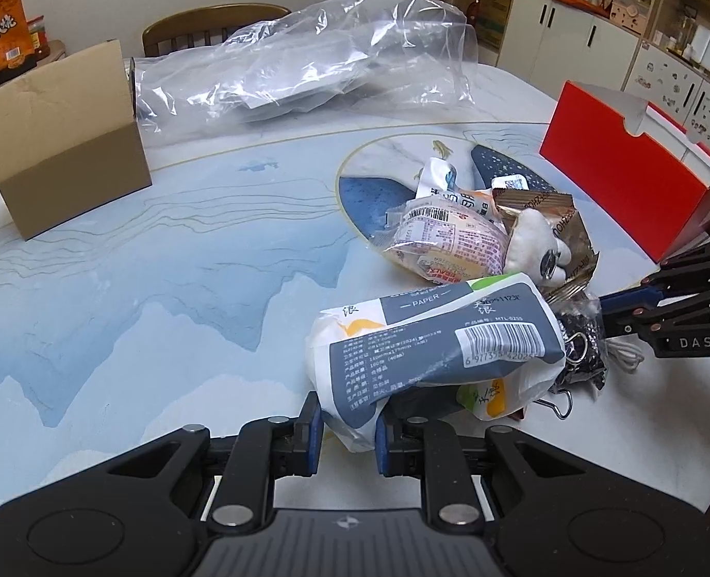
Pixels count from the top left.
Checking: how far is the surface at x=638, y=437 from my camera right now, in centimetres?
19.6 centimetres.

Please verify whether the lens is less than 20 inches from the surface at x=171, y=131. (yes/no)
Yes.

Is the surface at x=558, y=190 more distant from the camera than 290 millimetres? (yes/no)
Yes.

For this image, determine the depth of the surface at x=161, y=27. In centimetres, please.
80.8 centimetres.

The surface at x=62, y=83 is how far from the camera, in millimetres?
220 millimetres.

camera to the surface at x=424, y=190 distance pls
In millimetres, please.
305 millimetres.

